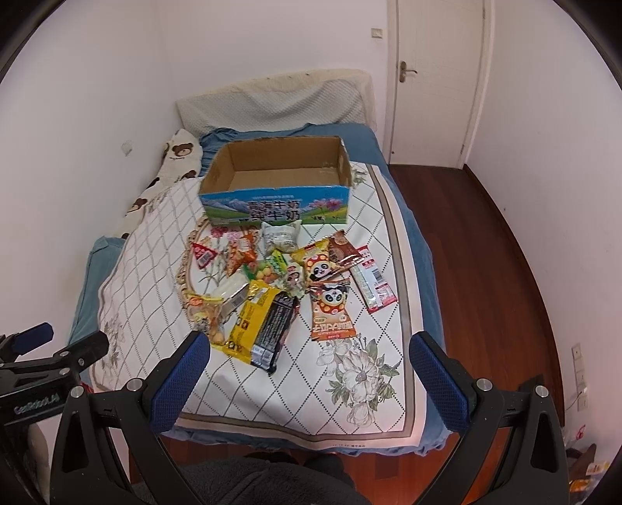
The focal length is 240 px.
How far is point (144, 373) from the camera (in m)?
0.43
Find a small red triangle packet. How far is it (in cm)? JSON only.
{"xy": [203, 255], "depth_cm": 52.3}
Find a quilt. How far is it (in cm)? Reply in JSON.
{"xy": [147, 256], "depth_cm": 57.7}
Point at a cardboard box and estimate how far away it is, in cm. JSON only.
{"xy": [278, 176], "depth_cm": 65.1}
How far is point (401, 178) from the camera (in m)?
1.85
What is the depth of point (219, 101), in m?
1.43
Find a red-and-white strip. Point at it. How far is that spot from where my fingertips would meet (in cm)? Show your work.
Where the fingertips would meet: pixel (312, 329), depth ~ 12.9 cm
Red-and-white strip: pixel (373, 283), depth ~ 47.6 cm
Ahead = object depth - fingertip depth = 47.6 - 12.9 = 34.7 cm
Right of the fingertips ~ 12.8 cm
Down from the fingertips ~ 0.4 cm
Total distance = sqrt(ahead**2 + right**2 + down**2) = sqrt(34.7**2 + 12.8**2 + 0.4**2) = 37.0 cm
